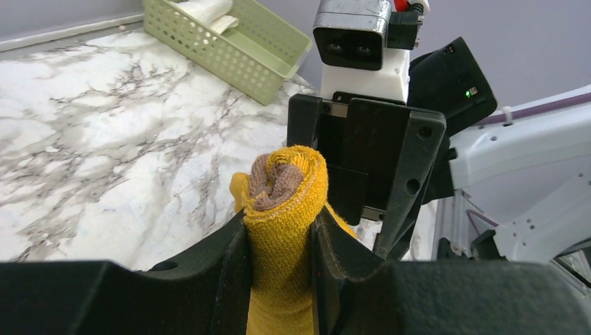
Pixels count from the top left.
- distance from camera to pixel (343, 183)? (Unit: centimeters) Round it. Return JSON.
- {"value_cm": 22}
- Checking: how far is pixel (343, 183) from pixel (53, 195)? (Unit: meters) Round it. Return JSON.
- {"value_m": 0.32}
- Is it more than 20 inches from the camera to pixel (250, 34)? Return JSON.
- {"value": true}
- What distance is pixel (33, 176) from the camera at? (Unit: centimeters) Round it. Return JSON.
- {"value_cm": 33}
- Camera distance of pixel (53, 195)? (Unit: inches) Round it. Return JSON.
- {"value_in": 13}
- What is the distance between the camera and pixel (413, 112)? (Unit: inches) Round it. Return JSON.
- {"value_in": 7}
